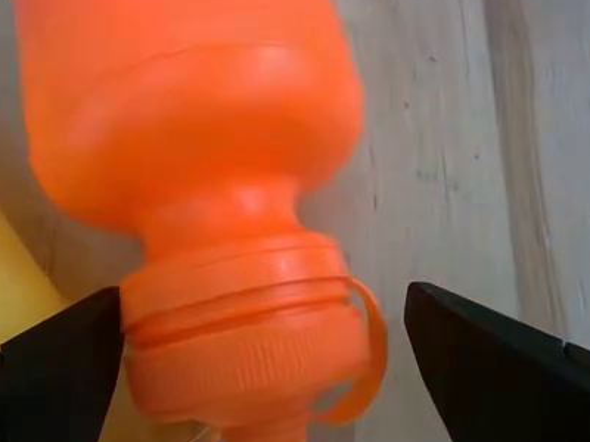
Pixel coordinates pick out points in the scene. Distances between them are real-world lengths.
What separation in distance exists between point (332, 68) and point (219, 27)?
0.080 ft

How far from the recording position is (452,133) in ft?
0.48

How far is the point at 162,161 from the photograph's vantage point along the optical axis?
8.8 centimetres

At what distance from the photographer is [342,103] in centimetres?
10.0

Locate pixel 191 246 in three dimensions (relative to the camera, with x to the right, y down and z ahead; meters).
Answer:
(-0.019, 0.005, 0.088)

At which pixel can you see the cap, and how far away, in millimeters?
(242, 335), 82 millimeters

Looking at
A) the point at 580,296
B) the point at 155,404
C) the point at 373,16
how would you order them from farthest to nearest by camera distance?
1. the point at 373,16
2. the point at 580,296
3. the point at 155,404

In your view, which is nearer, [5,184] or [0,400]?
[0,400]

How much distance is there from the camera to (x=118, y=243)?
0.457ft

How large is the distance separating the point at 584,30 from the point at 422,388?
0.11 meters

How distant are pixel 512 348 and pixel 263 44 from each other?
66 millimetres

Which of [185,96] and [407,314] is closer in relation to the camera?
[185,96]

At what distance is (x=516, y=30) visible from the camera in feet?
0.50

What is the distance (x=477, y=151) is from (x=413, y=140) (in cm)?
1.8

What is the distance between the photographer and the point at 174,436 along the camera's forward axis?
0.12m

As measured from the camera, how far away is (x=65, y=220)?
14.1 centimetres

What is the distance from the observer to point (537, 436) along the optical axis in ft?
0.24

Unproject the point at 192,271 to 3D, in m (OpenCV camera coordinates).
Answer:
(-0.018, 0.009, 0.083)
